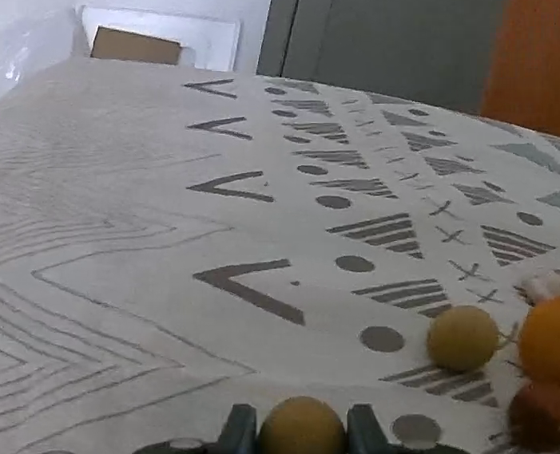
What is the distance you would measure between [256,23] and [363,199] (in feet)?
4.69

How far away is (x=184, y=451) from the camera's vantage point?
0.10 metres

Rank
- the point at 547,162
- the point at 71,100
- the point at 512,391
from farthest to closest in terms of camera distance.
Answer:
the point at 547,162, the point at 71,100, the point at 512,391

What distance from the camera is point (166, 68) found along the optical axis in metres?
0.48

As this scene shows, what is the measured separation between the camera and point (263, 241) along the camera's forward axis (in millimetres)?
269

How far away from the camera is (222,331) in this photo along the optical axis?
213 mm

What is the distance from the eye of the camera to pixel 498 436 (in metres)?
0.19

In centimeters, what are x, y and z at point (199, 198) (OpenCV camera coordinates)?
(-4.0, -1.4, 29.4)

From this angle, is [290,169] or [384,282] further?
[290,169]

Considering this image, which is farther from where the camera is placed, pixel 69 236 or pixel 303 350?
pixel 69 236

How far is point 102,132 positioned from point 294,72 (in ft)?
4.63

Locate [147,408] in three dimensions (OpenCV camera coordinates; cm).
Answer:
(-4.2, 5.6, 17.6)

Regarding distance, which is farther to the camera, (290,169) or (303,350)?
(290,169)

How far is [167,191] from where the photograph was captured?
295mm

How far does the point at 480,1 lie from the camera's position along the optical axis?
1.62 meters

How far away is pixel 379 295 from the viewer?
0.25 metres

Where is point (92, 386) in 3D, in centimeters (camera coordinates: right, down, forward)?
(-6.0, 5.0, 17.8)

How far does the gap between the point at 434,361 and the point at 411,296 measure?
0.04 meters

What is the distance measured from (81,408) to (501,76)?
0.67 metres

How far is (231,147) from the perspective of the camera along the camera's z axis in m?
0.36

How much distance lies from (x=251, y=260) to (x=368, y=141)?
0.19 m

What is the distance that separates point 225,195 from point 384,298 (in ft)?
0.33

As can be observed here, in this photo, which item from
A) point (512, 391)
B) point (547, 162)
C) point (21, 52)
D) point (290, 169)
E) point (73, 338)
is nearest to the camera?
point (73, 338)
